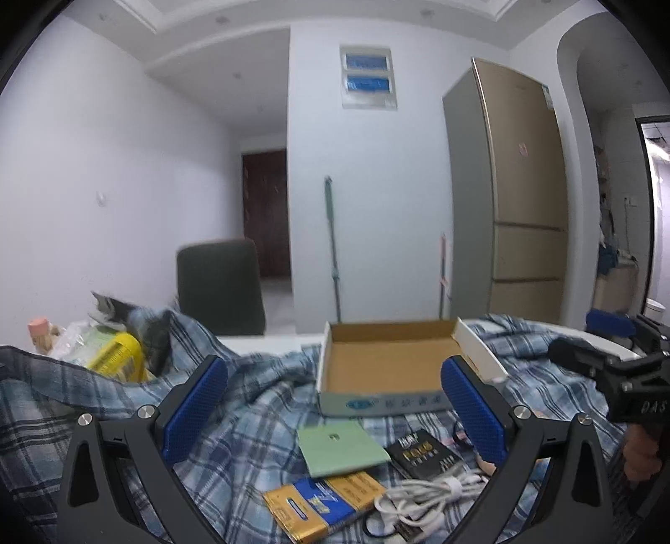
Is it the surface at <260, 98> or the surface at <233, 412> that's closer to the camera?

The surface at <233, 412>.

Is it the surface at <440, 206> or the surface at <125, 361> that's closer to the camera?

The surface at <125, 361>.

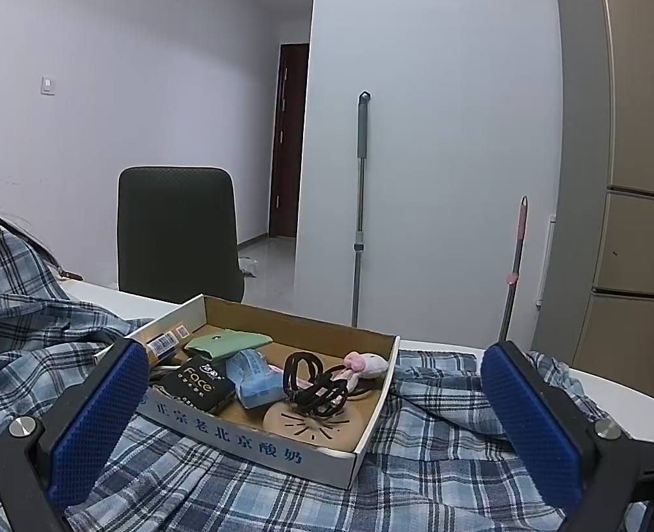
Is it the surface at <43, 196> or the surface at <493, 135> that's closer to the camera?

The surface at <493, 135>.

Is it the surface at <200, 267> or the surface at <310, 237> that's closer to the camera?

The surface at <200, 267>.

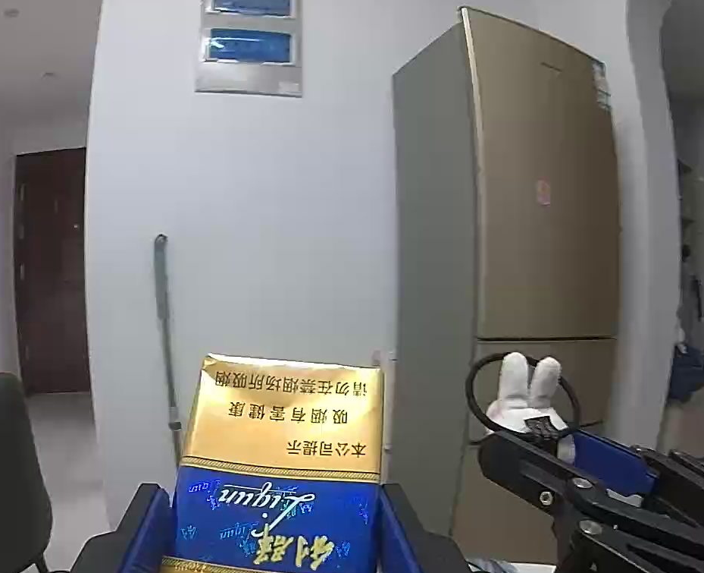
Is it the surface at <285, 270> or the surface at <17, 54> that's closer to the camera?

The surface at <285, 270>.

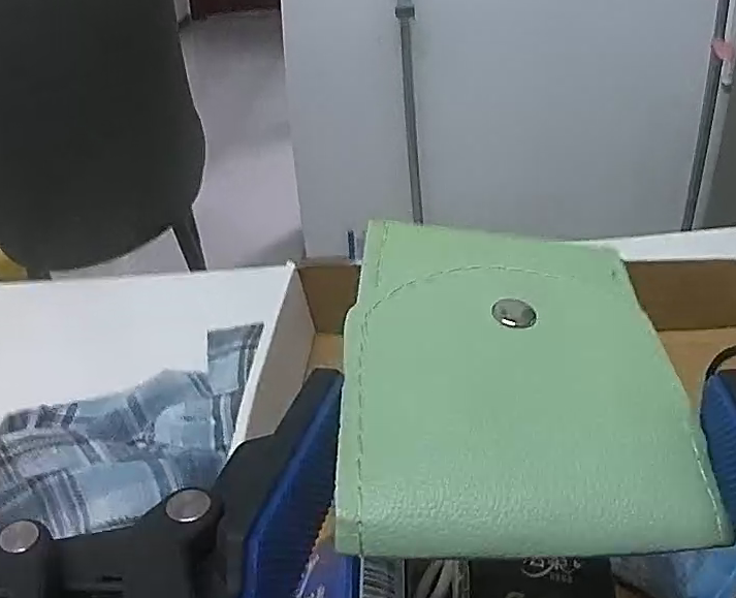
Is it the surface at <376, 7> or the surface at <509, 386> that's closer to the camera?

The surface at <509, 386>.

